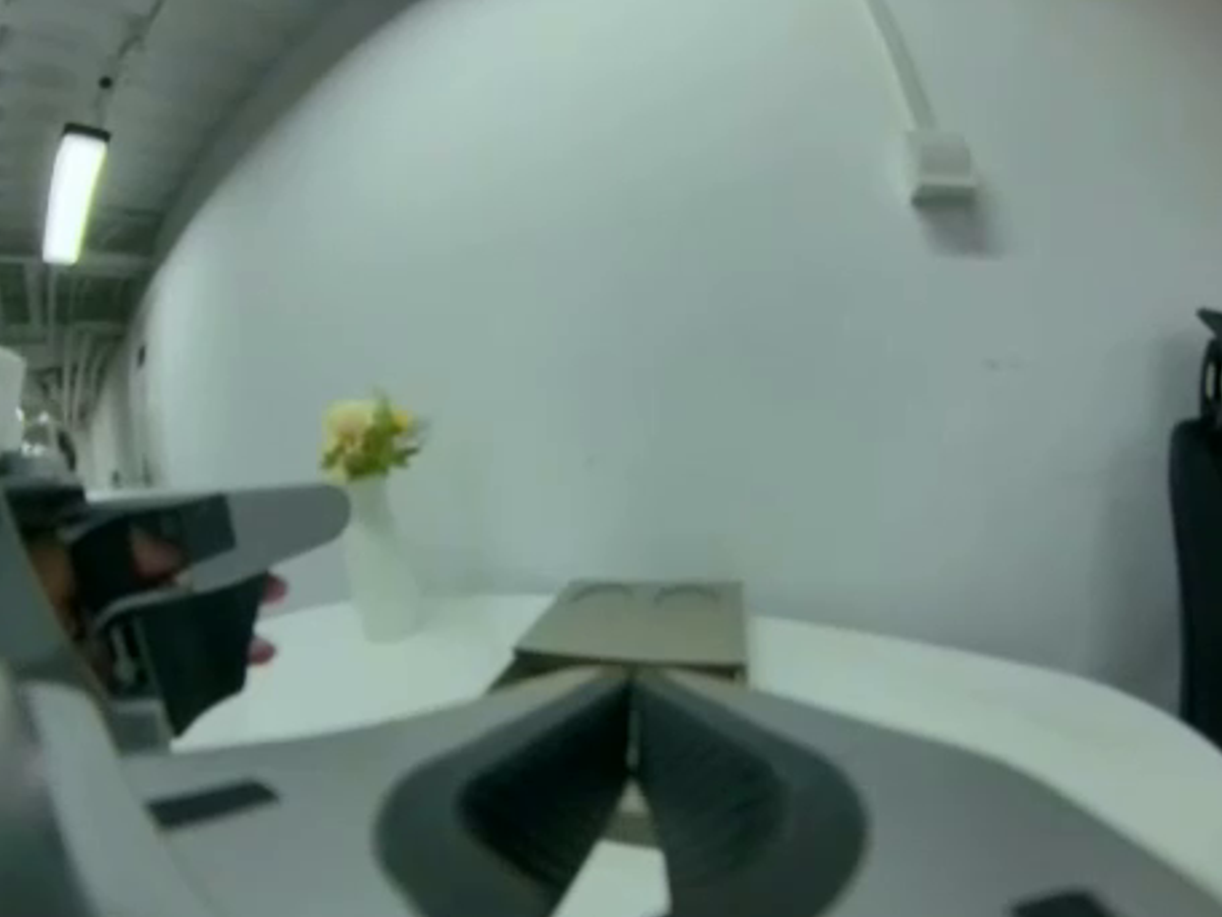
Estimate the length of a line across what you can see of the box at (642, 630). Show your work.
Actual span ≈ 24.1 cm
Endpoints: (529, 630), (743, 630)
Apparent span = 743 - 529 = 214 px
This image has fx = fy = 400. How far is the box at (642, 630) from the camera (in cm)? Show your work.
Depth = focal length * actual span / apparent span = 400 * 24.1 / 214 = 45.0 cm
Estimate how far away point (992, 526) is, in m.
0.425
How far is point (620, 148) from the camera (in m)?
0.504
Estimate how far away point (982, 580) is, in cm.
43.7
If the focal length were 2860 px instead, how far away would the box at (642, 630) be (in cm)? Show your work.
Depth = focal length * actual span / apparent span = 2860 * 24.1 / 214 = 322.1 cm
